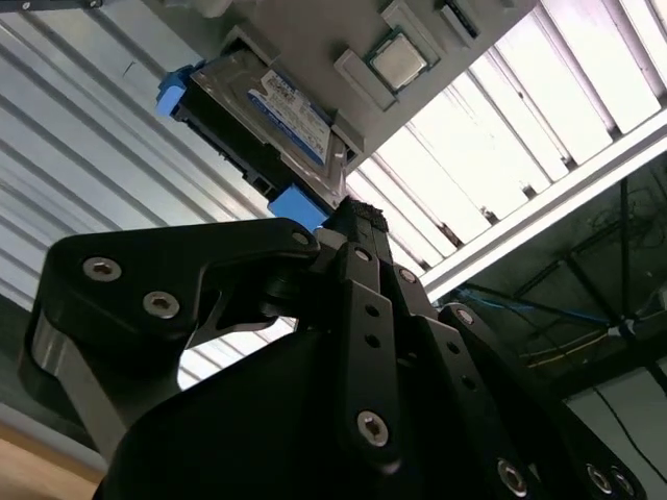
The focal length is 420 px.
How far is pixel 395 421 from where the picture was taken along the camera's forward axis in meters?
0.07

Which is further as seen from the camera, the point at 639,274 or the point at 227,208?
the point at 639,274

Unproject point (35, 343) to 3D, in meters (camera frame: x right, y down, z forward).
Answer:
(-0.056, 0.018, 0.078)

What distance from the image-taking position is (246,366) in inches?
2.91

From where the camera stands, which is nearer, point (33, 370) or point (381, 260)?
point (33, 370)

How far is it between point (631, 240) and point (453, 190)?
124.9 centimetres

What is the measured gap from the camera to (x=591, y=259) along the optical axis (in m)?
1.32

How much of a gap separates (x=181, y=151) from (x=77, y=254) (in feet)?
1.05

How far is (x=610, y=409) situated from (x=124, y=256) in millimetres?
1900

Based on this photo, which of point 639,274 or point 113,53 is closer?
point 113,53

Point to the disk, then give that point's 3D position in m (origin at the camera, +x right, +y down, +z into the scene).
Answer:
(273,114), at (-0.033, -0.076, 0.235)

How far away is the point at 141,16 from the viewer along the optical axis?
0.31 meters

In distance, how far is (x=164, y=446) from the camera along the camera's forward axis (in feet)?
0.18

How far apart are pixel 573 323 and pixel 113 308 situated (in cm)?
166.8

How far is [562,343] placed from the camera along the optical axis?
1.51 meters

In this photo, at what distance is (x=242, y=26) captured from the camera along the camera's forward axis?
29.3 centimetres

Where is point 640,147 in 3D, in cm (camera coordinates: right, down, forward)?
(26.3, -8.6, 34.7)

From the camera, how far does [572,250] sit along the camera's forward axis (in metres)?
1.32
